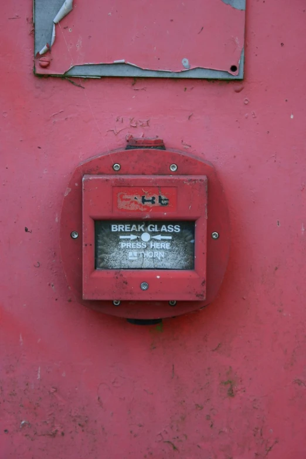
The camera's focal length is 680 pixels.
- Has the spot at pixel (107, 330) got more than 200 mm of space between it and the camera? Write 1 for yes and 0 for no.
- 1
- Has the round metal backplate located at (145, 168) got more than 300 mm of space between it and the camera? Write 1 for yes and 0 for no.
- 1
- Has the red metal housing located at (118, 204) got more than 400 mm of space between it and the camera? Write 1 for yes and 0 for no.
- 1
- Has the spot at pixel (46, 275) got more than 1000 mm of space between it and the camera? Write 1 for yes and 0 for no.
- 0
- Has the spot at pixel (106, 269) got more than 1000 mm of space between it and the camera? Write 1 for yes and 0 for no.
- 0
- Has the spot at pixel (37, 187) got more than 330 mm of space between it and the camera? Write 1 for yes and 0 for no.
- 1
